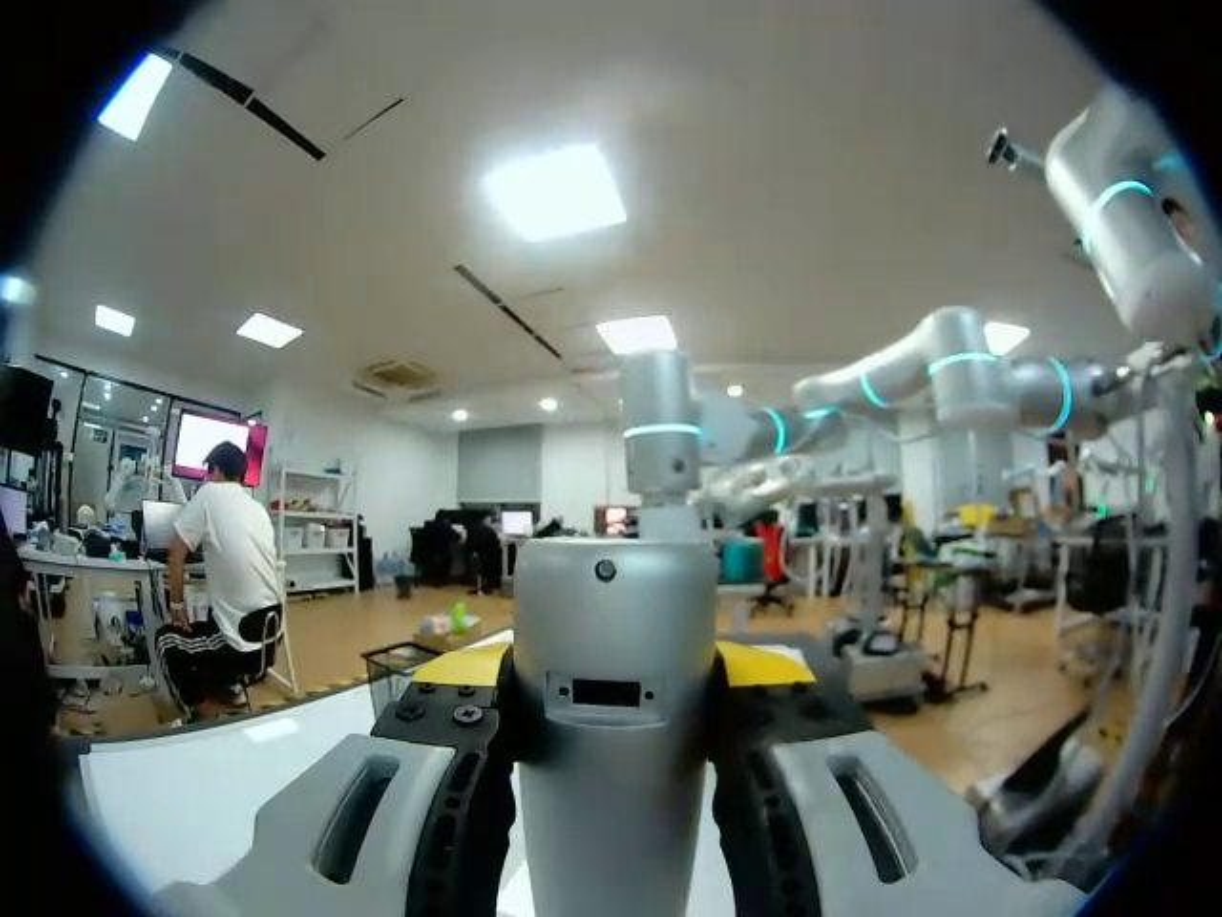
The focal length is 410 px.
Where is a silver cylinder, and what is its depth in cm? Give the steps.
Pixel: (655, 381)
Edge pixels: (657, 351), (664, 500)
Apparent size = sqrt((664 - 657)^2 + (500 - 351)^2) = 149 px
Physical size ≈ 18.9 cm
Distance = focal length * physical size / apparent size = 410 * 18.9 / 149 = 52.0 cm
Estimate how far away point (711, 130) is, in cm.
128.3
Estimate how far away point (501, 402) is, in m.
4.924
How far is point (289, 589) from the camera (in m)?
3.140
